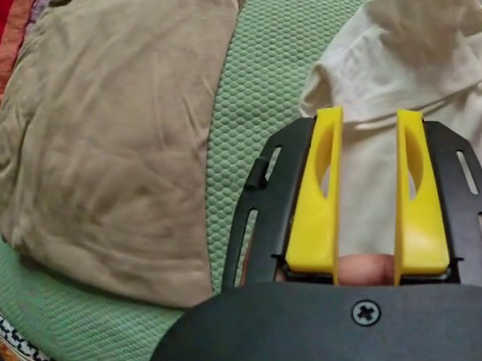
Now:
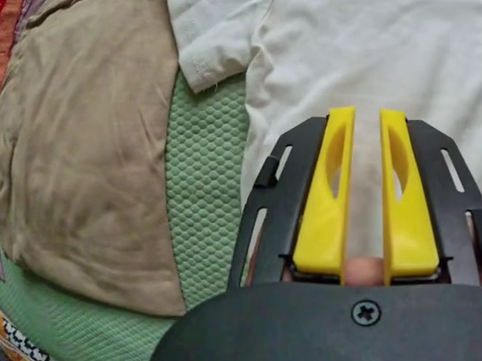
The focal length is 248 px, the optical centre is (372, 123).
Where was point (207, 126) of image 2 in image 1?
[253, 118]
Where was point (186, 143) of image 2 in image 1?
[230, 133]
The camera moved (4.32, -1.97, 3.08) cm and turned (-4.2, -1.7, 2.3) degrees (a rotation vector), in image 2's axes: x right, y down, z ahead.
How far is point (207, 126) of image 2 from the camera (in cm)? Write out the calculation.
Match in image 1: (253, 118)
Lens distortion: too large to triangulate
Depth by eye ≈ 20.5 cm
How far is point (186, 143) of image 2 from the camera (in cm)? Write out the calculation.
Match in image 1: (230, 133)
Lens distortion: too large to triangulate
Depth by eye ≈ 19.6 cm
